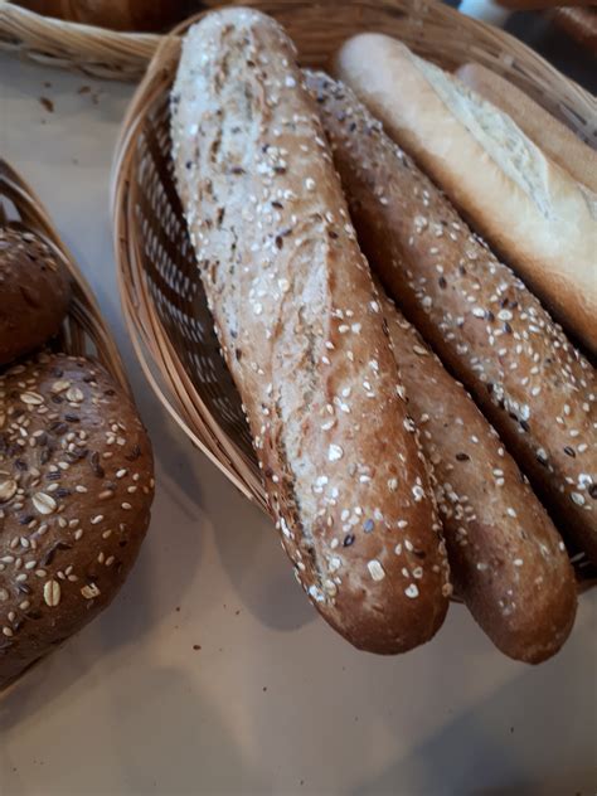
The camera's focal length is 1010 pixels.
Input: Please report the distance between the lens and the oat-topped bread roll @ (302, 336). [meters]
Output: Approximately 0.407 m
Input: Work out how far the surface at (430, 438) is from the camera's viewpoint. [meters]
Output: Approximately 0.422 m
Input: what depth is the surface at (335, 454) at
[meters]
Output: Approximately 0.388 m
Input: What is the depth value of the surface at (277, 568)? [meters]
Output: Approximately 0.471 m
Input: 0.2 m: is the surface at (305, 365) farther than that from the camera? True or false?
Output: True
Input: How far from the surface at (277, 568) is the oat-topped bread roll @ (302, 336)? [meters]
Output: Approximately 0.123 m
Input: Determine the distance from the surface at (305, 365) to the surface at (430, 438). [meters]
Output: Approximately 0.063 m
